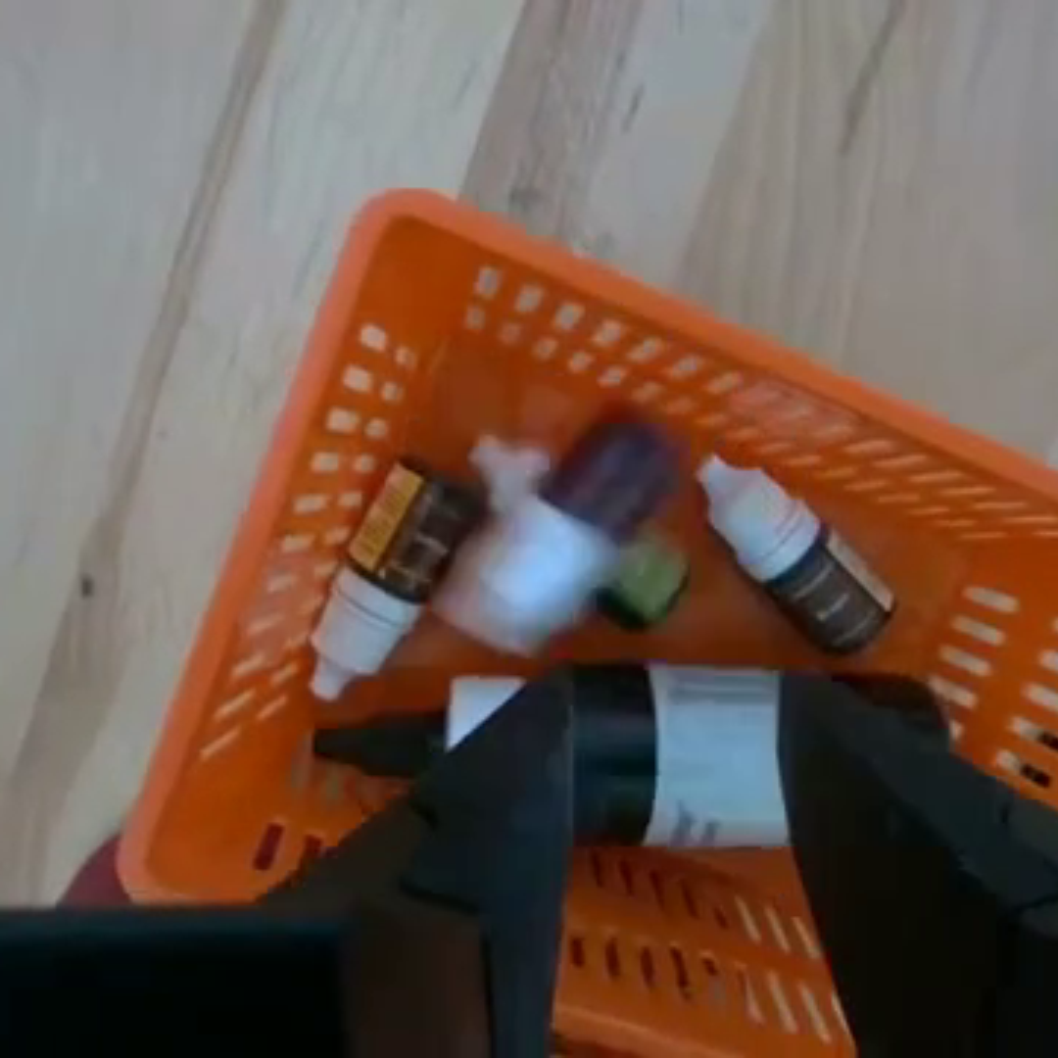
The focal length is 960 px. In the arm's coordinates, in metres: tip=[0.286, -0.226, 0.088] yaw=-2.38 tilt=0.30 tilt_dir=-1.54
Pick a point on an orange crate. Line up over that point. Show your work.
Orange crate: pixel (486, 336)
Spot straight below the gripper: (555, 591)
Gap right in the image ≈ -0.012 m
Gap up in the image ≈ 0.048 m
Image right, in the arm's axes = (cos(yaw), sin(yaw)) = (cos(-2.38), sin(-2.38)) = (-0.724, -0.690)
Image up, in the arm's axes = (-sin(yaw), cos(yaw)) = (0.690, -0.724)
Move = gap right × image right + gap up × image up = -0.012 × (-0.724, -0.690) + 0.048 × (0.690, -0.724) = (0.042, -0.026) m
New position = tip + move = (0.286, -0.226) + (0.042, -0.026) = (0.328, -0.252) m
Length of the move = √(0.042² + (-0.026)²) = 0.049 m
Lined up to begin with (within 0.02 m)? 0.049 ≥ 0.02, so no
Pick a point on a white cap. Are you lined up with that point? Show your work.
White cap: pixel (765, 524)
Spot straight below the gripper: (555, 591)
Gap right in the image ≈ 0.041 m
Gap up in the image ≈ 0.012 m
Image right, in the arm's axes = (cos(yaw), sin(yaw)) = (cos(-2.38), sin(-2.38)) = (-0.724, -0.690)
Image up, in the arm's axes = (-sin(yaw), cos(yaw)) = (0.690, -0.724)
Move = gap right × image right + gap up × image up = 0.041 × (-0.724, -0.690) + 0.012 × (0.690, -0.724) = (-0.021, -0.037) m
New position = tip + move = (0.286, -0.226) + (-0.021, -0.037) = (0.265, -0.263) m
Length of the move = √((-0.021)² + (-0.037)²) = 0.043 m
Lined up (within 0.02 m)? 0.043 ≥ 0.02, so no
